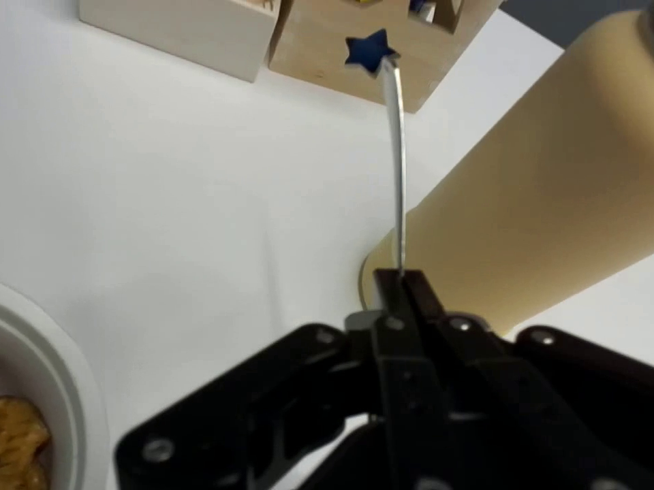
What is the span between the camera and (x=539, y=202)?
0.214 m

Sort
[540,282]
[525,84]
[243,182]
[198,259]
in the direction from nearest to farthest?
[540,282]
[198,259]
[243,182]
[525,84]

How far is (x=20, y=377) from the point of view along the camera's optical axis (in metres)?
0.190

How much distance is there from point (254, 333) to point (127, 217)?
0.335 feet

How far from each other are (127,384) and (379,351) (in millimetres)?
183

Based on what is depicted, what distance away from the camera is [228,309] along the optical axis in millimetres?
290

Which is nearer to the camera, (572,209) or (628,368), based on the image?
(628,368)

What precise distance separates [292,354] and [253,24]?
0.991ft

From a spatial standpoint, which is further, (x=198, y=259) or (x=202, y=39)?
(x=202, y=39)

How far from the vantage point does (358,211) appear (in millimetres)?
366

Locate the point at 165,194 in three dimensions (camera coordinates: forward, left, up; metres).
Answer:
(0.309, 0.101, 0.031)

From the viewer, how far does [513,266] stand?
239 millimetres

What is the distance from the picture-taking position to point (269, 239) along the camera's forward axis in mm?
324

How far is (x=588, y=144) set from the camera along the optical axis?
0.627 ft

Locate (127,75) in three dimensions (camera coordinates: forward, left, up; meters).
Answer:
(0.342, 0.139, 0.118)

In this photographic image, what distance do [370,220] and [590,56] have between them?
196 mm

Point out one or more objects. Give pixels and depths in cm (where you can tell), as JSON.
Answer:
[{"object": "silver spoon", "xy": [399, 156]}, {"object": "tan bottle", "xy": [533, 184], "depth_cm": 21.4}]

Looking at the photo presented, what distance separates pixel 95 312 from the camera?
0.259 meters
